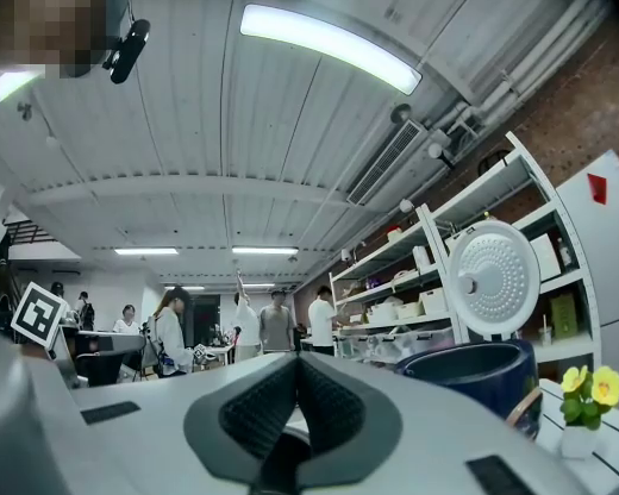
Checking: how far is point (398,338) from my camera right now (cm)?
approx. 158 cm
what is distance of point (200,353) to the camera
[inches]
approx. 43 in
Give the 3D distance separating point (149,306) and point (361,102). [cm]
approx. 605 cm
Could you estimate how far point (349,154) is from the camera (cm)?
approx. 200 cm
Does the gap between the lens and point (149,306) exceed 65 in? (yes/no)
yes
